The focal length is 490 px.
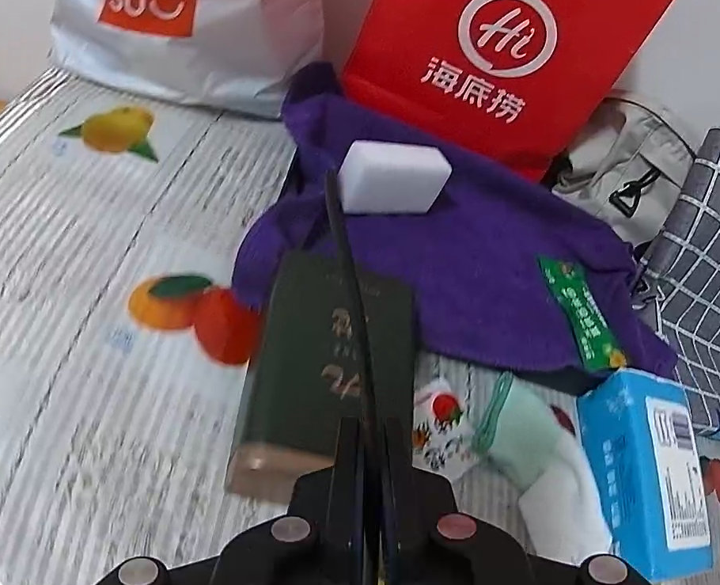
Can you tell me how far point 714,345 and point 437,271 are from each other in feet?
1.32

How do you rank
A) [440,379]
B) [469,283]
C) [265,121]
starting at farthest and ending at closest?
[265,121], [469,283], [440,379]

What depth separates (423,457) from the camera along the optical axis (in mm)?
282

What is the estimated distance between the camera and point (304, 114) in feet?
1.24

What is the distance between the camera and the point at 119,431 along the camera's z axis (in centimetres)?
22.5

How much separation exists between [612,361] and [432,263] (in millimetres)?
178

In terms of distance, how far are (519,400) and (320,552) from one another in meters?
0.28

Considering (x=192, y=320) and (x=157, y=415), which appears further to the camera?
(x=192, y=320)

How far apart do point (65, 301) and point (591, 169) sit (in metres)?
0.49

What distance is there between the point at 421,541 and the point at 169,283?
10.12 inches

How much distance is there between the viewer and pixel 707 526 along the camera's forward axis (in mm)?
259

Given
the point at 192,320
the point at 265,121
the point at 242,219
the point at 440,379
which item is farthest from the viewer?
the point at 265,121

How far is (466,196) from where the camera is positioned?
0.45m

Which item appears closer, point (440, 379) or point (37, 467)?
point (37, 467)

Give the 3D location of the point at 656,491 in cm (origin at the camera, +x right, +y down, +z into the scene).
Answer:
(19.6, 13.0, 26.0)

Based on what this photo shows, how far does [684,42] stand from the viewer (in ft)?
1.38

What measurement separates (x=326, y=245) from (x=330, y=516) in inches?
11.02

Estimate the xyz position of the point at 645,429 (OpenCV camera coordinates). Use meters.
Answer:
(0.198, 0.094, 0.288)

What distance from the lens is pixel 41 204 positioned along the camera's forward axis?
280mm

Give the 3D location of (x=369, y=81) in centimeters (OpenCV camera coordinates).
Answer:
(0.9, -19.5, 42.0)

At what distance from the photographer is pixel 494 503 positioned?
28.3cm

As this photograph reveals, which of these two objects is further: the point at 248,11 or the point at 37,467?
the point at 248,11

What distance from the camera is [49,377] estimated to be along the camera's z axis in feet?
0.73
